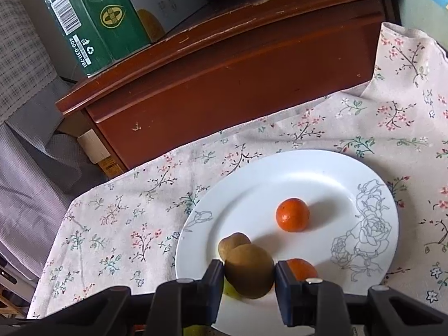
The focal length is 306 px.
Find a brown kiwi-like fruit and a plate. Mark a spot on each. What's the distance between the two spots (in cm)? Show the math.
Brown kiwi-like fruit: pixel (249, 270), depth ~ 13.5 cm
Plate: pixel (251, 190), depth ~ 32.4 cm
Difference in the image plane ~ 4.0 cm
Depth difference = 32.4 - 13.5 = 18.9 cm
Straight-line distance = sqrt(difference in the image plane**2 + depth difference**2) = sqrt(4.0**2 + 18.9**2) = 19.3 cm
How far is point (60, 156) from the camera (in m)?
0.549
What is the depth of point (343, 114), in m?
0.359
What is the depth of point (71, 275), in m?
0.351
